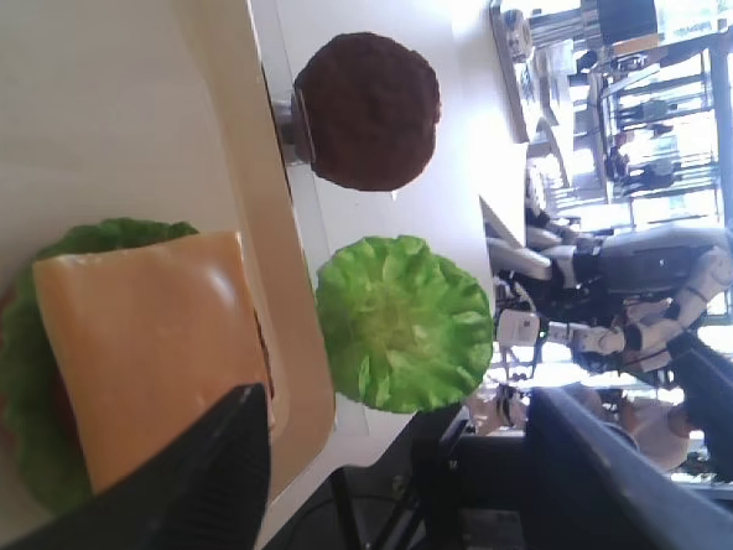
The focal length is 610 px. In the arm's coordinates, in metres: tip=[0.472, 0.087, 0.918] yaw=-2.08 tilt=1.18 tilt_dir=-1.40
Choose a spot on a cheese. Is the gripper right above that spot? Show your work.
Cheese: pixel (151, 327)
Going straight down, the gripper lands at: (63, 420)
Error right in the image ~ 0.021 m
Error up in the image ~ 0.028 m
Image right, in the arm's axes = (cos(yaw), sin(yaw)) = (cos(-2.08), sin(-2.08)) = (-0.487, -0.873)
Image up, in the arm's axes = (-sin(yaw), cos(yaw)) = (0.873, -0.487)
Move = error right * image right + error up * image up = 0.021 * (-0.487, -0.873) + 0.028 * (0.873, -0.487) = (0.014, -0.032) m
New position = tip + move = (0.472, 0.087) + (0.014, -0.032) = (0.486, 0.055) m
Distance to move = sqrt(0.014**2 + (-0.032)**2) = 0.035 m
Lined up (within 0.02 m)? 0.035 >= 0.02, so no
